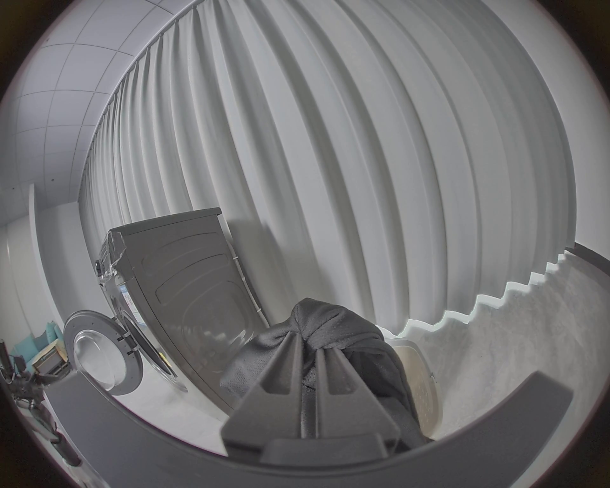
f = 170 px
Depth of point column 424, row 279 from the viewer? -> Point column 424, row 279 sits about 0.620 metres away.
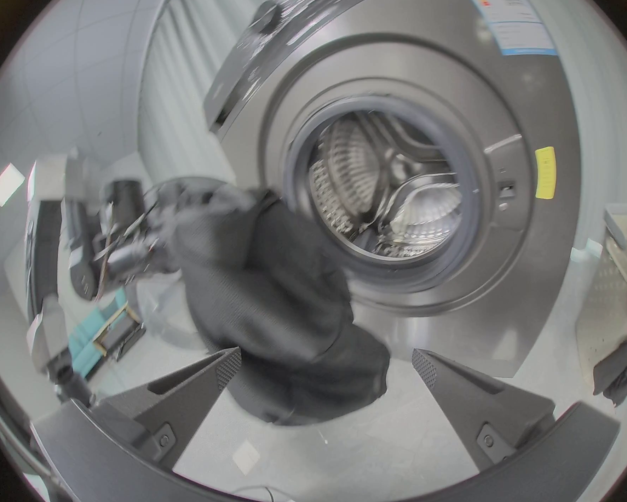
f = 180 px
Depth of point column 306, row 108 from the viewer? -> Point column 306, row 108 sits about 0.234 metres away.
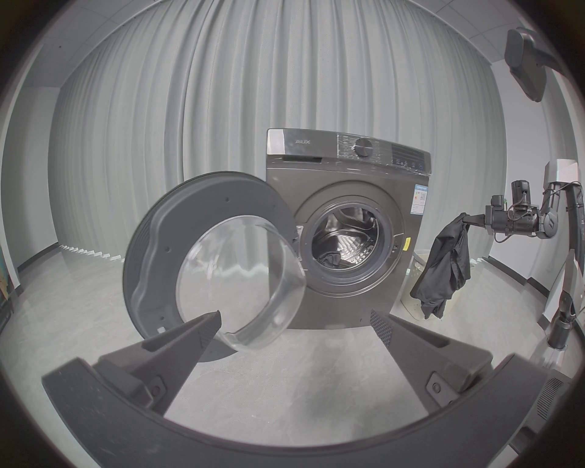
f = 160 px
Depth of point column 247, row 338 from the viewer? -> Point column 247, row 338 sits about 0.355 metres away.
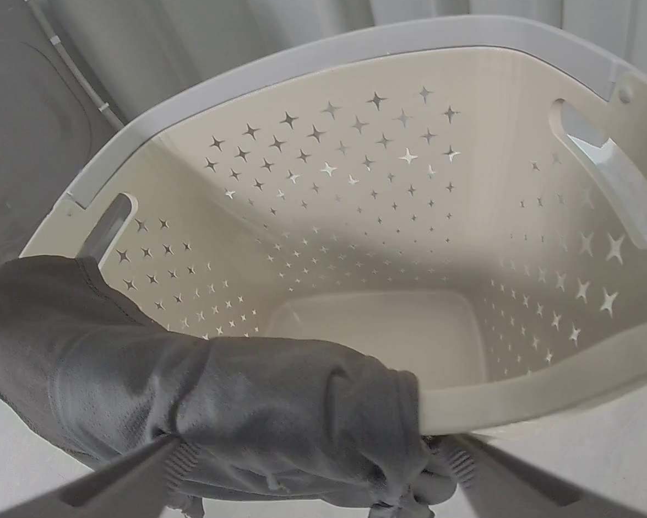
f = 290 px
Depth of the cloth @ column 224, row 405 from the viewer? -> The cloth @ column 224, row 405 sits about 0.080 metres away.
